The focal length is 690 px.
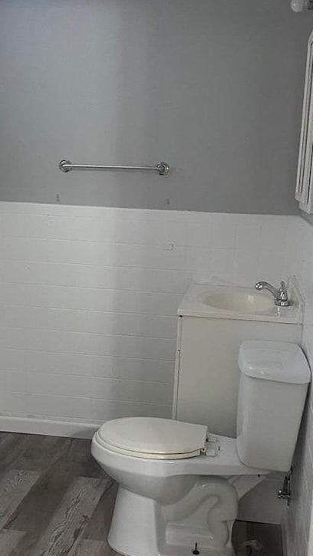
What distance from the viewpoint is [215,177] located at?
3212mm

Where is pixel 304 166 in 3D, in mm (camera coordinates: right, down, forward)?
(580, -433, 2755)

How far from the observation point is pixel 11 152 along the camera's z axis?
11.0 feet

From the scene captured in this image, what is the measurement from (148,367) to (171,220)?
0.72 meters

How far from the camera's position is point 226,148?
10.5 feet

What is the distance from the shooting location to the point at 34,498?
2.81m

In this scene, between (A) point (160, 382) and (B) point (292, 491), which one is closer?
(B) point (292, 491)

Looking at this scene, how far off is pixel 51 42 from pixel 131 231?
0.93 metres

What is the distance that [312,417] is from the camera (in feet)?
6.88

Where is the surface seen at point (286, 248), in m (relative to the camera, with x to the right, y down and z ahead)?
(0.59, -0.13, 3.18)

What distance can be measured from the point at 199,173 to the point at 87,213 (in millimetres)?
559

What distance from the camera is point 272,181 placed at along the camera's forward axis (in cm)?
317

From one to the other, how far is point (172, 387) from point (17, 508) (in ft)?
3.21

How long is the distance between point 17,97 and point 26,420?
1.58 m

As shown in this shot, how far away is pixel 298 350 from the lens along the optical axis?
2.49 meters

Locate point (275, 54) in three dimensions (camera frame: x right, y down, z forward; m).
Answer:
(0.52, -0.97, 3.09)

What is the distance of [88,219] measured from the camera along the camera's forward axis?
130 inches

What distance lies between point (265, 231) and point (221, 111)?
1.87 feet

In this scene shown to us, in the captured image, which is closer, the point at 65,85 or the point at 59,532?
the point at 59,532

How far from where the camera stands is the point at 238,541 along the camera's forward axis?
2.57 meters

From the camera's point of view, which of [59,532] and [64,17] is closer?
[59,532]
